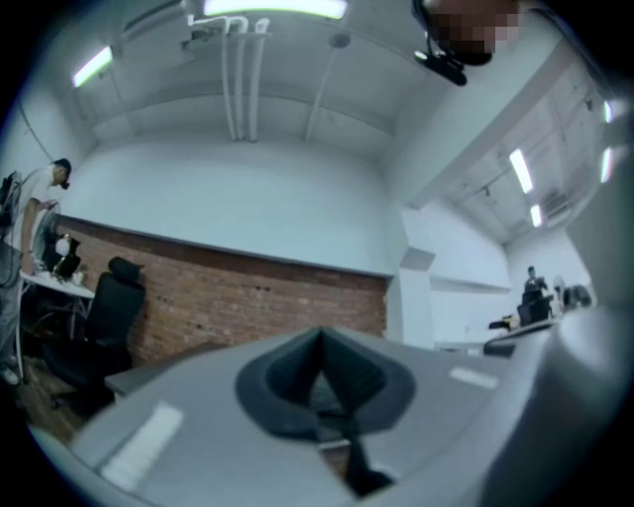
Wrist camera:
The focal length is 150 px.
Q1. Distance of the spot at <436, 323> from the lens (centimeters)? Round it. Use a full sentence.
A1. The spot at <436, 323> appears at a camera distance of 133 cm.

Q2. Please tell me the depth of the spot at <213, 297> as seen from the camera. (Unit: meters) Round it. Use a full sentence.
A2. From the lens, the spot at <213, 297> is about 0.92 m away.

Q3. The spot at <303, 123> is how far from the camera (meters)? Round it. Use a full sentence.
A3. From where the picture was taken, the spot at <303, 123> is about 1.46 m away.

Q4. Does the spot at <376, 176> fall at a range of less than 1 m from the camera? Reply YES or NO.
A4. NO

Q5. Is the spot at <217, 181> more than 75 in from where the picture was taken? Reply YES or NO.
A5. NO

